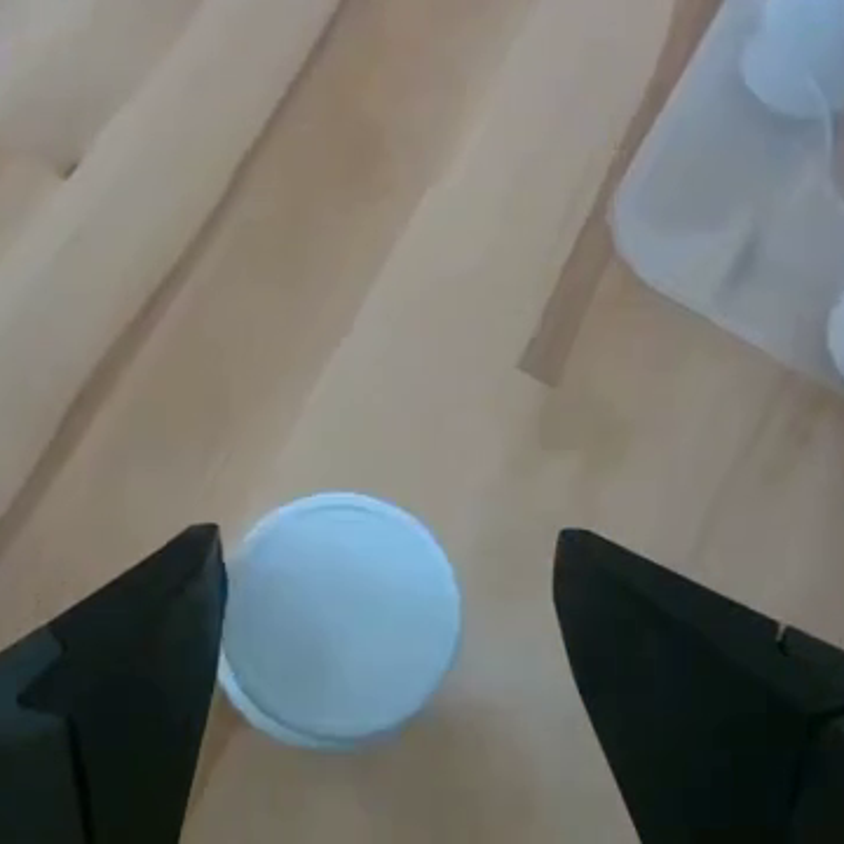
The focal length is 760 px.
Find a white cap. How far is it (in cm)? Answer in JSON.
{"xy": [345, 601], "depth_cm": 11.9}
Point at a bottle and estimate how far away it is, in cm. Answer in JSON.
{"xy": [828, 45], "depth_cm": 21.4}
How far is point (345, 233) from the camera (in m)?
0.216
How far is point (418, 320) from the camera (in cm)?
21.0
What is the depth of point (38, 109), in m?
0.220
